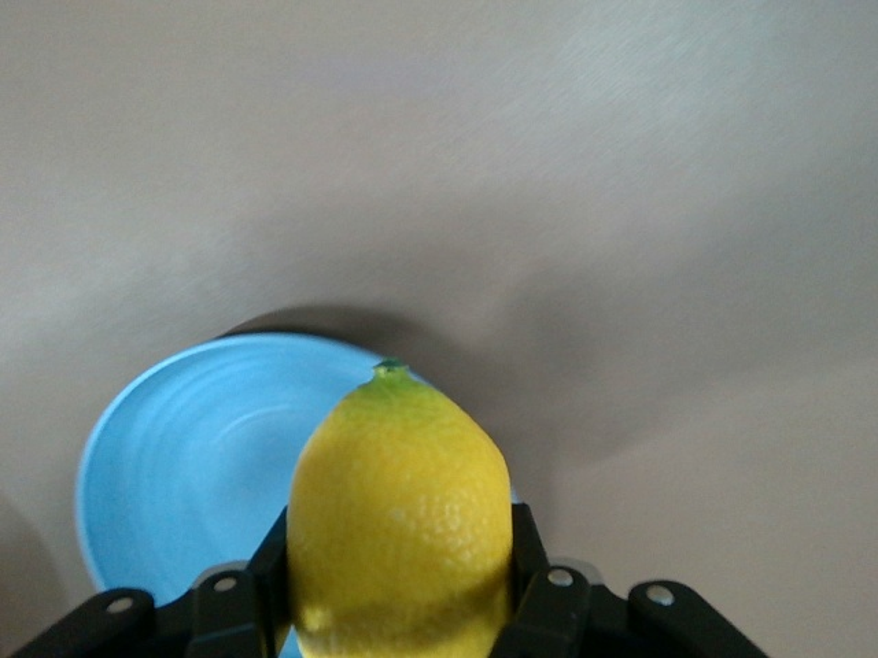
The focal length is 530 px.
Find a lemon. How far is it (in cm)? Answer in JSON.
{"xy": [398, 516], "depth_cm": 11.5}
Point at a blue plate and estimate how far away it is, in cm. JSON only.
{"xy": [179, 473], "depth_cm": 24.8}
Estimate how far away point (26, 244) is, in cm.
23.5
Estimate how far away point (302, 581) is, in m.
0.120
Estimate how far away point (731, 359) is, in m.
0.219
